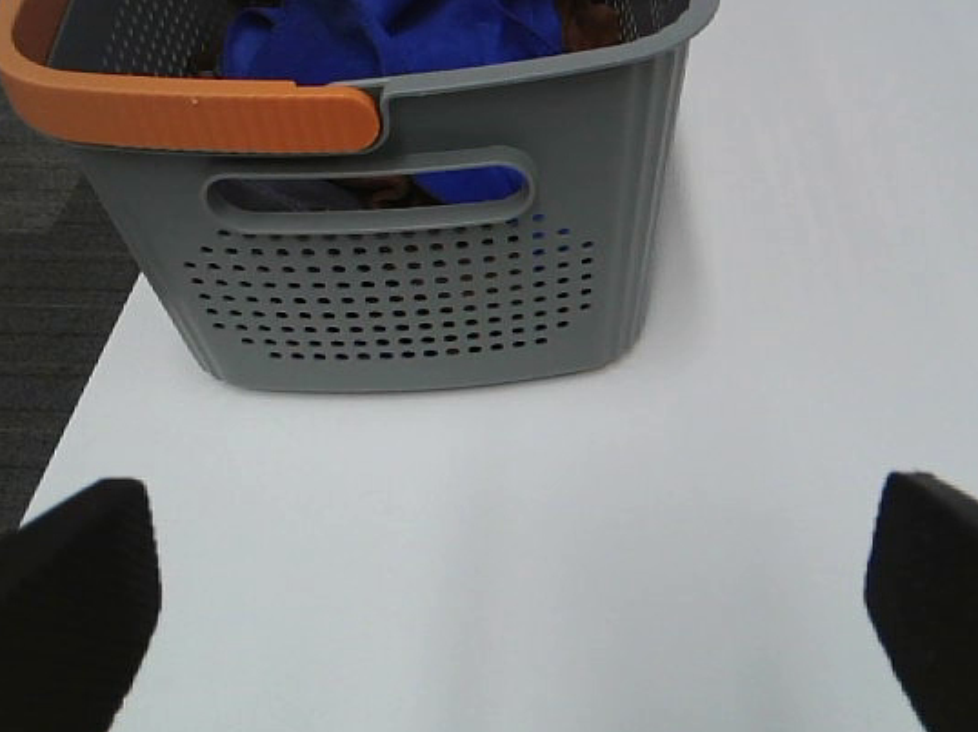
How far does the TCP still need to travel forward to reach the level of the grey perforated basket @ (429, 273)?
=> That'd be 25.1 cm.
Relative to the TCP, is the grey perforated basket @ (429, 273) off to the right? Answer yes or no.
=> No
